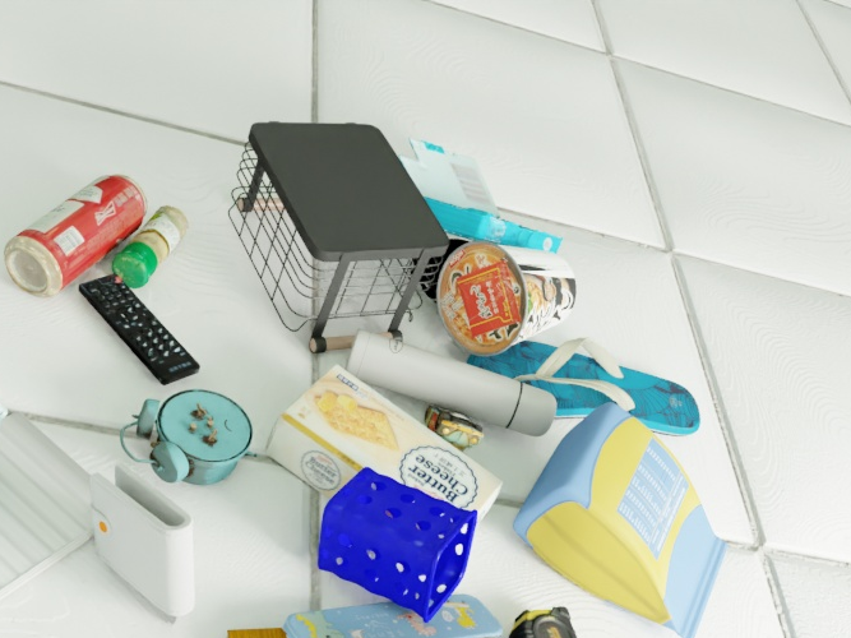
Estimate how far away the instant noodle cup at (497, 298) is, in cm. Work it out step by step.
Edges: (435, 298), (576, 298)
True size parallel to the image plane ≈ 15.6 cm
Size in the image = 576 - 435 = 141 px
Focal length ≈ 1170 px
Depth = focal length · true size / size in the image = 1170 · 15.6 / 141 = 129.4 cm
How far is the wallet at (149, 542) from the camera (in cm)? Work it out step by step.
Edges: (92, 474), (188, 613)
True size parallel to the image plane ≈ 13.8 cm
Size in the image = √((188 - 92)² + (613 - 474)²) = 169 px
Depth = focal length · true size / size in the image = 1170 · 13.8 / 169 = 95.5 cm
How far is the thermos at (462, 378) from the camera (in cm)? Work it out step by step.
Edges: (350, 350), (553, 419)
True size parallel to the image plane ≈ 22.5 cm
Size in the image = √((553 - 350)² + (419 - 350)²) = 214 px
Depth = focal length · true size / size in the image = 1170 · 22.5 / 214 = 123.0 cm
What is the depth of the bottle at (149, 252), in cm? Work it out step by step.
Edges: (179, 209), (119, 281)
True size parallel to the image plane ≈ 9.9 cm
Size in the image = √((179 - 119)² + (281 - 209)²) = 94 px
Depth = focal length · true size / size in the image = 1170 · 9.9 / 94 = 123.2 cm
